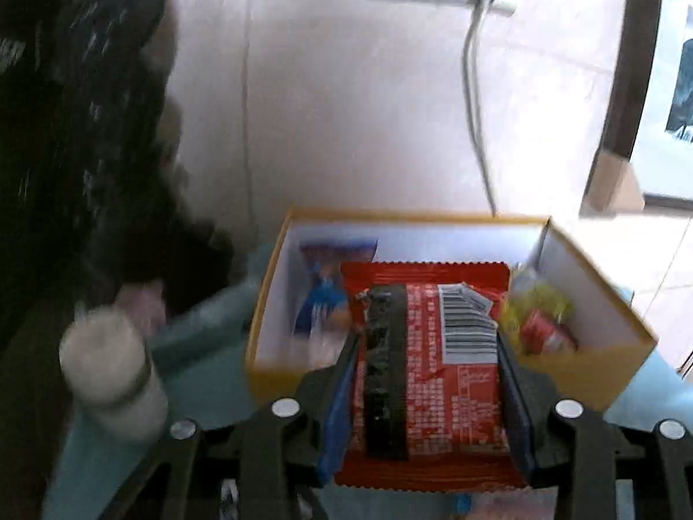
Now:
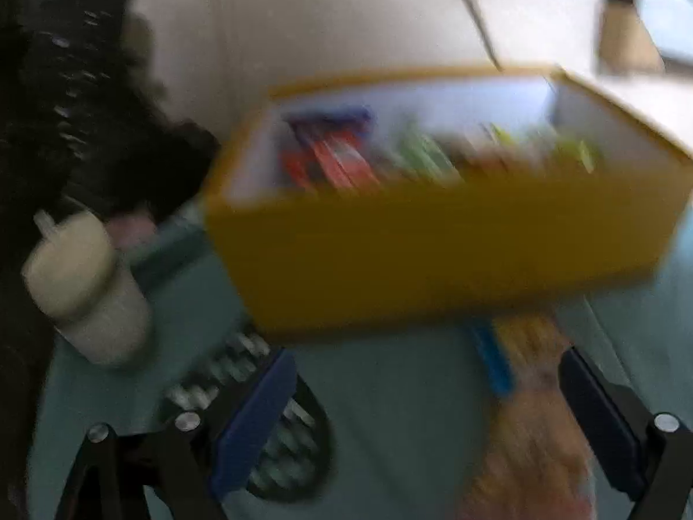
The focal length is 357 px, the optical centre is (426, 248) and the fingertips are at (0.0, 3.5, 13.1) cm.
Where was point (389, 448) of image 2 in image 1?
out of view
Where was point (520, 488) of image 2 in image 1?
out of view
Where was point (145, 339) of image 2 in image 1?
[164, 425]
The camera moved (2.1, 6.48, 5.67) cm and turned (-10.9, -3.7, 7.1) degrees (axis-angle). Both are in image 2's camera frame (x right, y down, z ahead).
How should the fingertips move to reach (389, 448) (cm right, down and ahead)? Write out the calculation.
In image 1: out of view, so can't triangulate
Depth by eye ~ 18.1 cm
Right of the camera ~ -2.1 cm
Down from the camera ~ 11.5 cm
Offset = (right, down, depth) - fingertips = (-2.1, 11.5, 18.1) - (0.0, 3.5, 13.1) = (-2.1, 8.0, 5.0) cm
Is that point where the fingertips would close? no
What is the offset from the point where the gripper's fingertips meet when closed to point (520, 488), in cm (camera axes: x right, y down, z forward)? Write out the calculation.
In image 1: out of view, so can't triangulate
Depth by eye ~ 15.0 cm
Right of the camera ~ 4.9 cm
Down from the camera ~ 12.5 cm
Offset = (right, down, depth) - fingertips = (4.9, 12.5, 15.0) - (0.0, 3.5, 13.1) = (4.9, 9.0, 1.9) cm
Is that point where the fingertips would close? no
